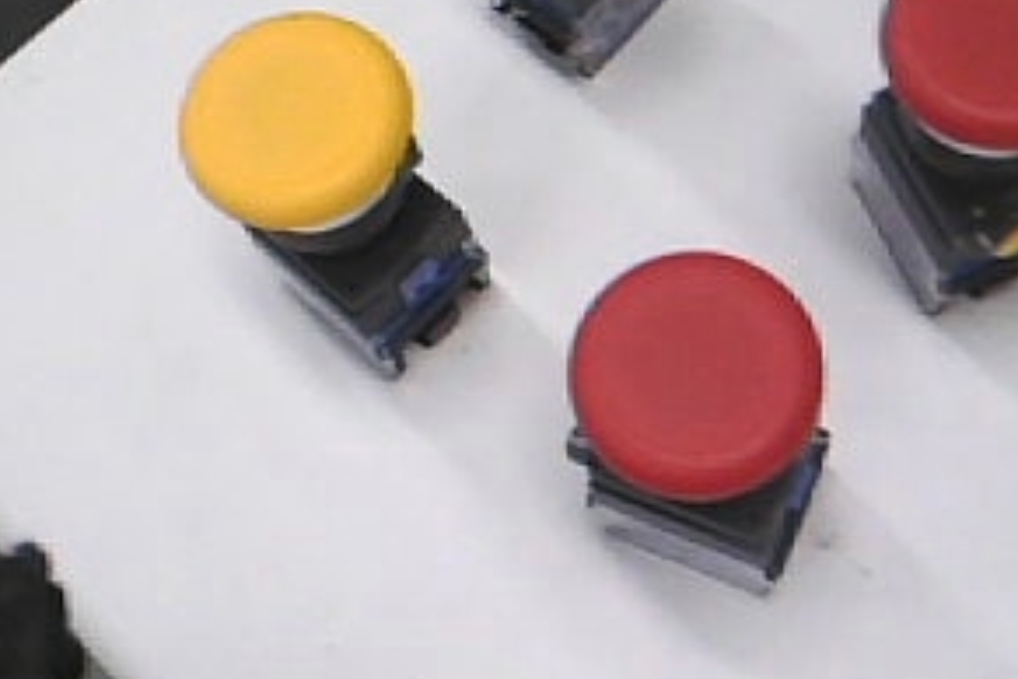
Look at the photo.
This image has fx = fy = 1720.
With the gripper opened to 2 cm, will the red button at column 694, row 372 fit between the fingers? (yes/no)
no
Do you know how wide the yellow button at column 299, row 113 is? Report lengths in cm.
4 cm
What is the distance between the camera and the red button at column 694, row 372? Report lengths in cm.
25 cm
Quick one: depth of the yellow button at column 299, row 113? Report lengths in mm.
274 mm
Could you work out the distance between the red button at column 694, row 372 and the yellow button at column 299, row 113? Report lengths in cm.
8 cm
